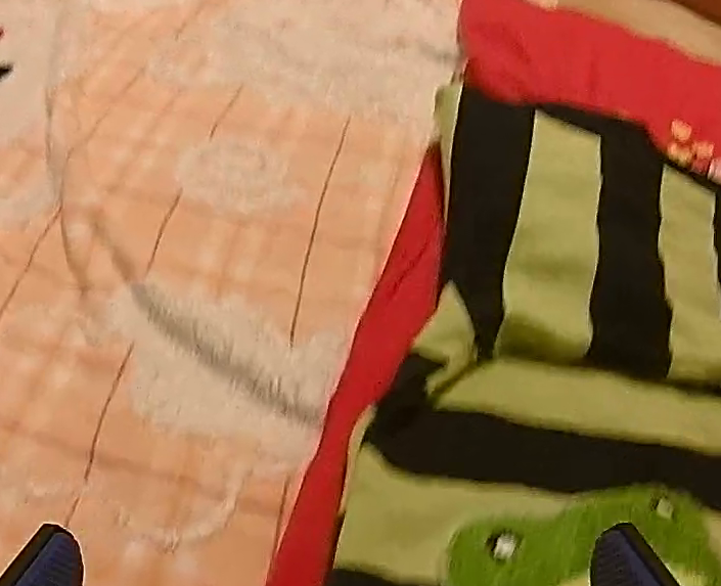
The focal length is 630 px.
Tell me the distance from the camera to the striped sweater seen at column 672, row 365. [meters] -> 0.263
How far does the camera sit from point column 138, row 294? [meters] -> 0.271
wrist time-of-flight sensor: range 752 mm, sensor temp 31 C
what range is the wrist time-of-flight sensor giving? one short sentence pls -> The wrist time-of-flight sensor reads 752 mm.
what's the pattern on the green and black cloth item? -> wide stripes
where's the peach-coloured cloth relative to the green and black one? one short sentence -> The peach-coloured cloth is to the left of the green and black one.
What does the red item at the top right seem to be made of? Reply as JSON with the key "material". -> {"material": "fabric"}
